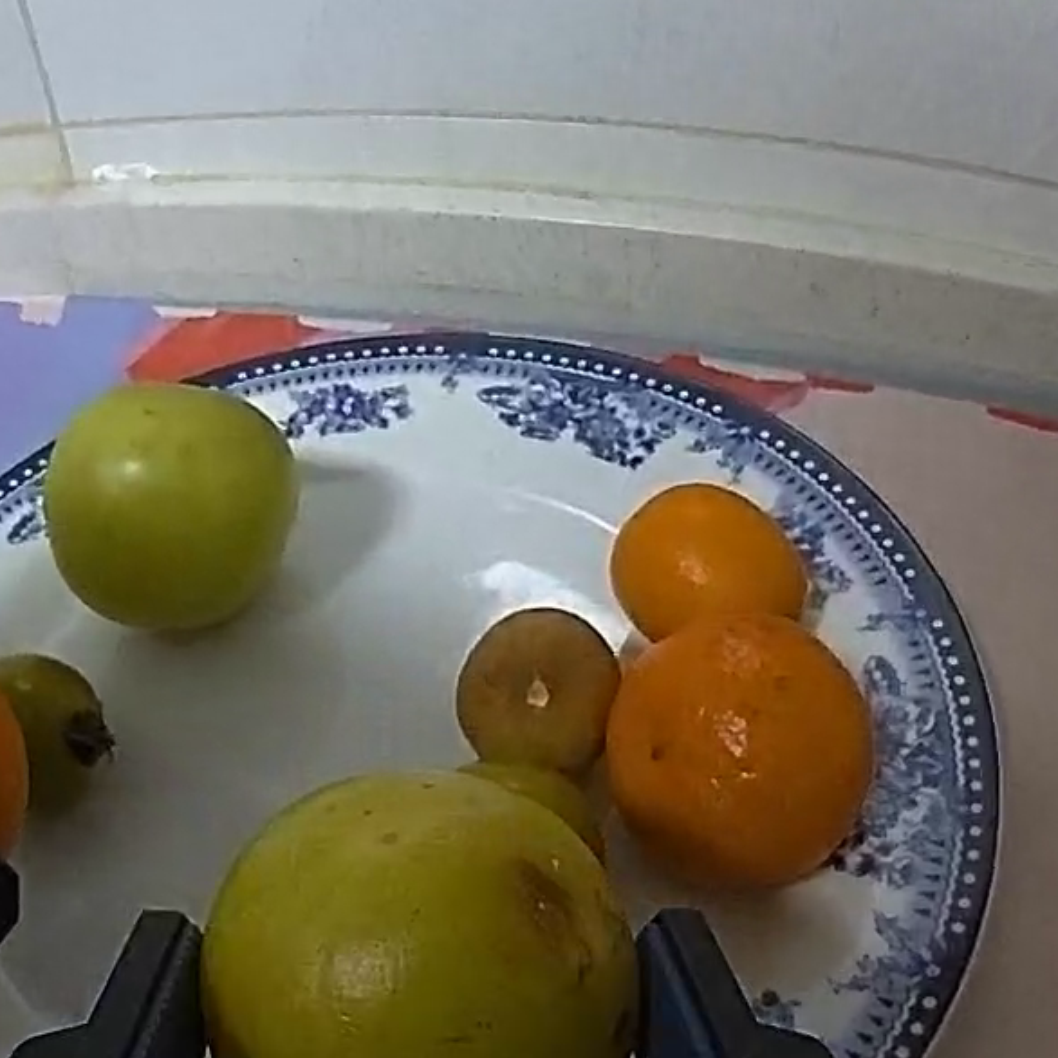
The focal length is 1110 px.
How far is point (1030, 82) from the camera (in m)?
0.19
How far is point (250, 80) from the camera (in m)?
0.26
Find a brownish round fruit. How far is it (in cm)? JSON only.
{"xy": [533, 686], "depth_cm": 17.0}
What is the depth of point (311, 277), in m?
0.28
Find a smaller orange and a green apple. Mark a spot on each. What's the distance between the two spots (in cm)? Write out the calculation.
Smaller orange: at (705, 560), depth ≈ 18.0 cm
Green apple: at (168, 506), depth ≈ 19.3 cm
Gap across the image ≈ 9.2 cm
Depth gap = 19.3 - 18.0 = 1.3 cm
Straight-line distance = √(gap across the image² + depth gap²) = √(9.2² + 1.3²) = 9.3 cm
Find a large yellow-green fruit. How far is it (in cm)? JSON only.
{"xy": [416, 984], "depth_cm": 9.8}
